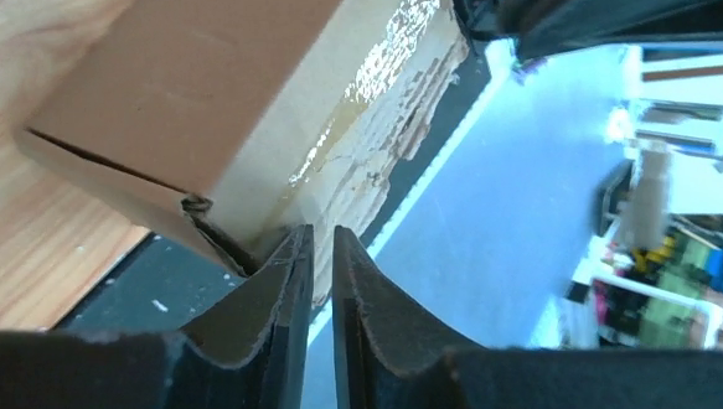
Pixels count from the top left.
Q: Guess how far the box located at x=246, y=81 is from the lens. Say it as you would aloud.
A: fourteen centimetres
Q: I'm wondering how far the spot at x=682, y=190 is from the spot at x=634, y=3. Say it as you would aloud.
A: two hundred sixty-nine centimetres
Q: Check if the spot at x=631, y=335 is closer to camera than the spot at x=558, y=74. Answer yes or no.
A: no
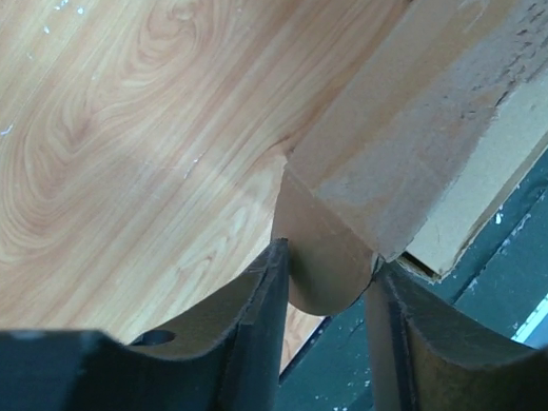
Q: Guess how far the box located at x=465, y=74 is from the lens. Say it as you would aloud.
A: twelve centimetres
Q: I'm wondering how far the spot at x=301, y=364 is from the box located at x=465, y=74. Say it as you would aloud.
A: twenty-two centimetres
Q: Check if the spot at x=19, y=136 is closer to camera than the spot at x=516, y=311. Answer yes or no.
A: yes
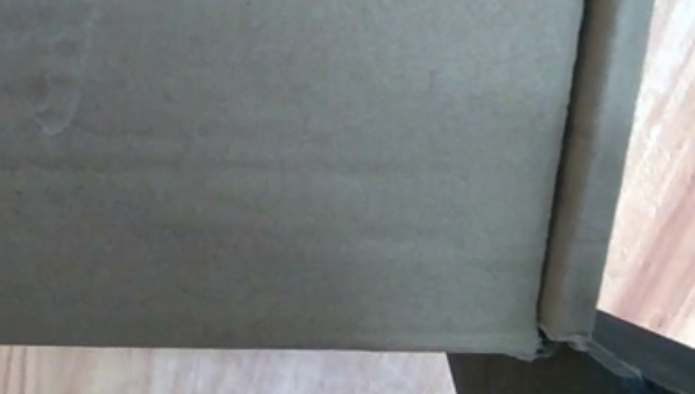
Q: Guess how far the paper box located at x=100, y=52 is from the lens. Say it as you would aloud.
A: seven centimetres
Q: I'm wondering how far the spot at x=350, y=304 is from the paper box located at x=100, y=52. Say it as you would aloud.
A: four centimetres
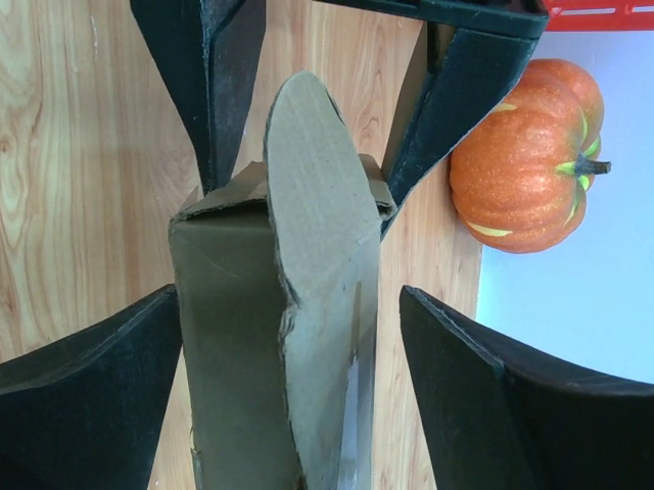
Q: Guess how far the box located at x=235, y=338 is from the lens. Say it as you would aloud.
A: thirteen centimetres
Q: I'm wondering how far the spot at x=109, y=320 is from the box located at x=235, y=338. Say it as you would aloud.
A: four centimetres
